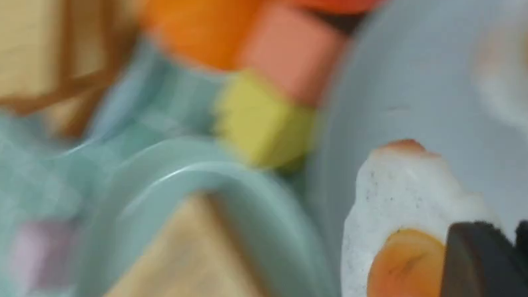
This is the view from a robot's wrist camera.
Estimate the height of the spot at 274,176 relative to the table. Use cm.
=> Roughly 1.6 cm.
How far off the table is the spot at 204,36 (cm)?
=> Roughly 5.3 cm.
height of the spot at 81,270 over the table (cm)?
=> Roughly 2.0 cm.
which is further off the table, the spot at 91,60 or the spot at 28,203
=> The spot at 91,60.
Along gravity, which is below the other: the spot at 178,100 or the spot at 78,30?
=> The spot at 178,100.
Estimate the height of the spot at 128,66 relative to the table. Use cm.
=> Roughly 2.1 cm.
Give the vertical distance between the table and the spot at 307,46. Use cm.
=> Roughly 3.6 cm.
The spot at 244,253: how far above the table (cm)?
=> Roughly 1.7 cm.
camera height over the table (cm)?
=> Roughly 24.2 cm.
